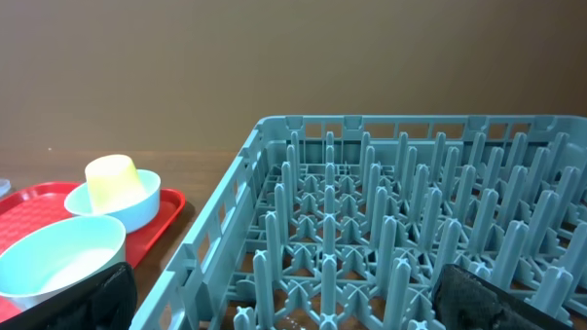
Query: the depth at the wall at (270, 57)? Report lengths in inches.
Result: 21.6 in.
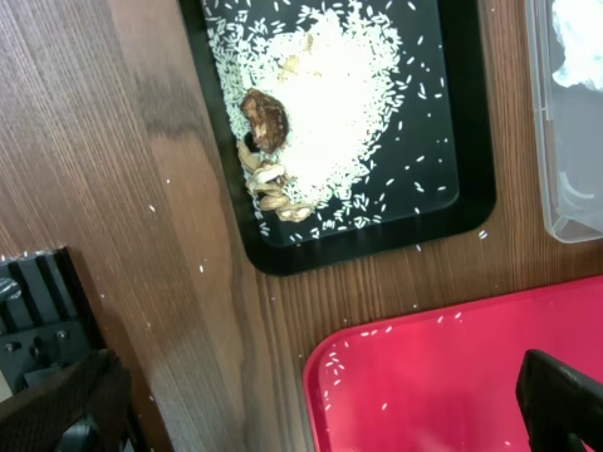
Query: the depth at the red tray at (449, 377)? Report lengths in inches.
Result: 14.9 in.
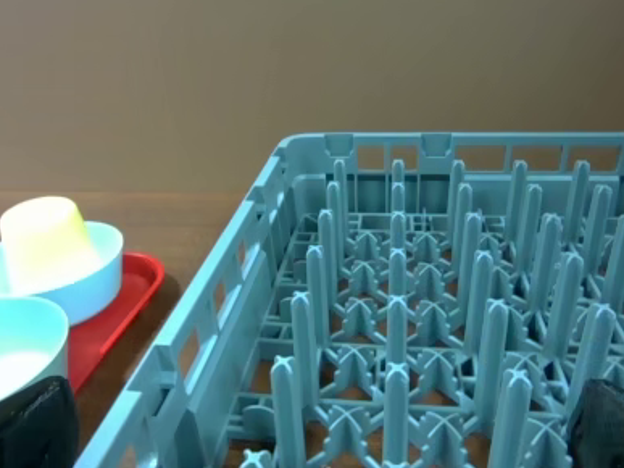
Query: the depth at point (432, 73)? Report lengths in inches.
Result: 21.4 in.
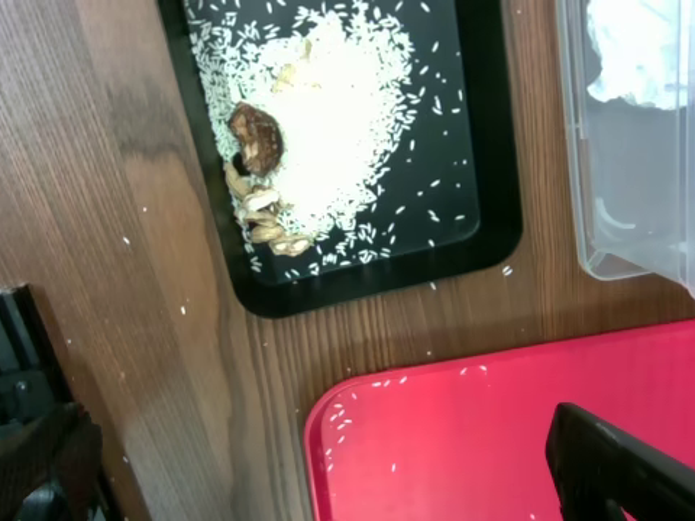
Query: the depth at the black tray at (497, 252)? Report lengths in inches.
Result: 13.2 in.
